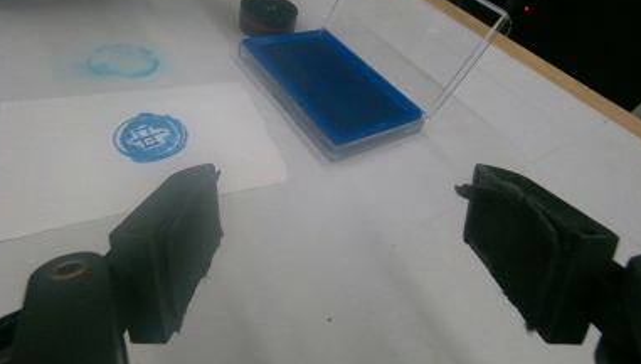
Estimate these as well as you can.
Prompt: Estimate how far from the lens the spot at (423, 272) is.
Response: 201 mm

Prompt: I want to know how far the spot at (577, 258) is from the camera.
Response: 68 mm

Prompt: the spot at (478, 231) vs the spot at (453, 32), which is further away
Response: the spot at (453, 32)

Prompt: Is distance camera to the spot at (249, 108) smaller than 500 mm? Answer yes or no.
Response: yes

